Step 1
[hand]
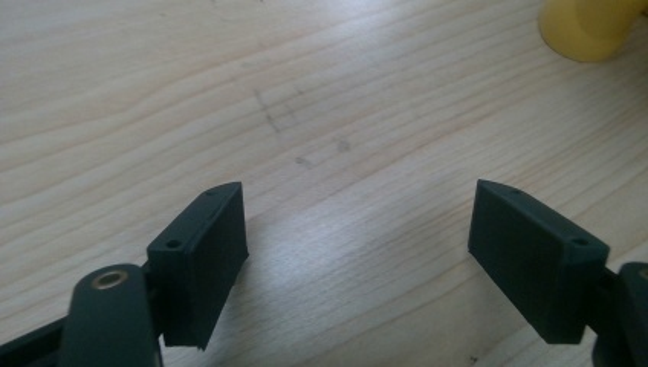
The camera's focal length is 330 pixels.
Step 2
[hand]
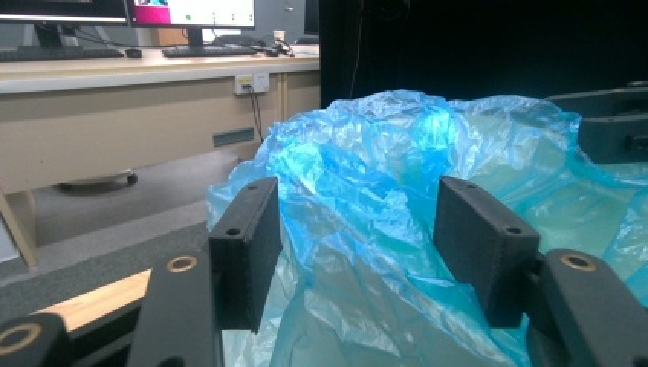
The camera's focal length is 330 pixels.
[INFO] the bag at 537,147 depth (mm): 203
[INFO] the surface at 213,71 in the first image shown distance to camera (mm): 142
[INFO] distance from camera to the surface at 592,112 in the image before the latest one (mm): 138
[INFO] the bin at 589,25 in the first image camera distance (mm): 141
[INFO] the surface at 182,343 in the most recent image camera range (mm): 52
